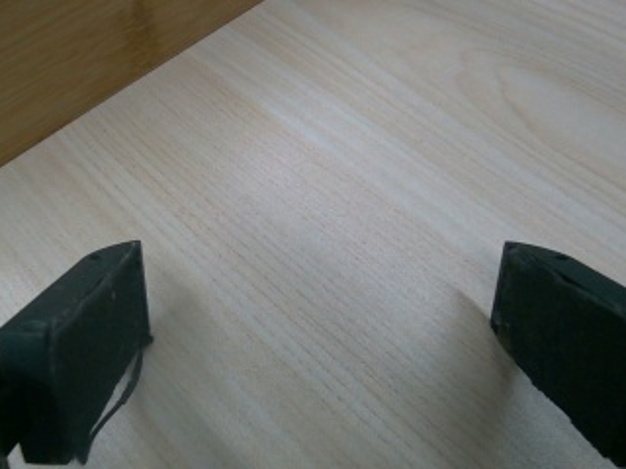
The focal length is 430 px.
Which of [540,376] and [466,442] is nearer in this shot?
[540,376]

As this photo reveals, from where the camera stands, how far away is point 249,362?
0.119 meters

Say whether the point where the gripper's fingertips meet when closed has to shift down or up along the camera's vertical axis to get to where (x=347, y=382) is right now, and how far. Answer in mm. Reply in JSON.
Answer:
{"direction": "down", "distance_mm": 34}

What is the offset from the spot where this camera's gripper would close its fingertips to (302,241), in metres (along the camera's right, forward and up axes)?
(-0.004, 0.025, 0.004)

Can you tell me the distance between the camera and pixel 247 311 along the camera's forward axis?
0.126m

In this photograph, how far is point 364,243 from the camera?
0.452 feet

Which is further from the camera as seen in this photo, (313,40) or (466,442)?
(313,40)

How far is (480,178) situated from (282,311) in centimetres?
8.2

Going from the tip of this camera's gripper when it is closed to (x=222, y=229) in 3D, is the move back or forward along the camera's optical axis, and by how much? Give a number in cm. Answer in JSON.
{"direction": "forward", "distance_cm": 2.7}

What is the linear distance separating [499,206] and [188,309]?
0.106 meters

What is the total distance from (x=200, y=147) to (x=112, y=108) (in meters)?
0.046

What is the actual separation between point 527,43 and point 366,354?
0.494ft

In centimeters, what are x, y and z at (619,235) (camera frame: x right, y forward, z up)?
(9.6, 14.1, 0.0)

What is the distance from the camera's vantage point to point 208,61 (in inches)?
7.06

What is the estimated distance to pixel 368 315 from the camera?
127 millimetres

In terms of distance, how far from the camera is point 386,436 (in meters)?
0.111

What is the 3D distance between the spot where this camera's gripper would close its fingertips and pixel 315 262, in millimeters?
22

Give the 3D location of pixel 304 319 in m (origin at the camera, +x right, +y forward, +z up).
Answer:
(-0.003, 0.125, -0.025)

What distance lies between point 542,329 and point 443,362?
48 mm

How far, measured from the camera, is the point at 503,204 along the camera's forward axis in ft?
0.479

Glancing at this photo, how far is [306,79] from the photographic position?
174mm

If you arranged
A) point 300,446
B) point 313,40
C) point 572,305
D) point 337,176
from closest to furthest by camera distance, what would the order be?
point 572,305
point 300,446
point 337,176
point 313,40

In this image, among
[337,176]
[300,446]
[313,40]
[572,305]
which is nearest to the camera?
[572,305]

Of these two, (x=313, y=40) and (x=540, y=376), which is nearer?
(x=540, y=376)

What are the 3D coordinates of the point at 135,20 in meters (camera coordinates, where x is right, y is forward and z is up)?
(-0.069, 0.161, 0.084)

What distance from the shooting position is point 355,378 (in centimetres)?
11.8
